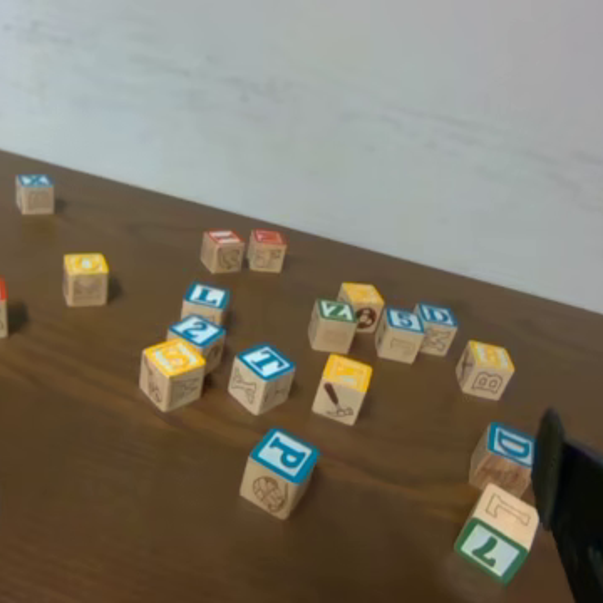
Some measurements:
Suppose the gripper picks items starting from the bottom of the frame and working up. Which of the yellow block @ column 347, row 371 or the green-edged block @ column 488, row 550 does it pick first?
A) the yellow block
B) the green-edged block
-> B
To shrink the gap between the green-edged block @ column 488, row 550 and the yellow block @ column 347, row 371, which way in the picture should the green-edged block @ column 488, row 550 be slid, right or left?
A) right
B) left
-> B
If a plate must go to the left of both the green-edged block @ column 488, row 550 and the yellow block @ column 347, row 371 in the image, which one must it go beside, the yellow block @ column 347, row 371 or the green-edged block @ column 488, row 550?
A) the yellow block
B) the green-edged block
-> A
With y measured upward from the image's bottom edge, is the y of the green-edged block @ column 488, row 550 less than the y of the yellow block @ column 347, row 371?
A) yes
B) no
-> A
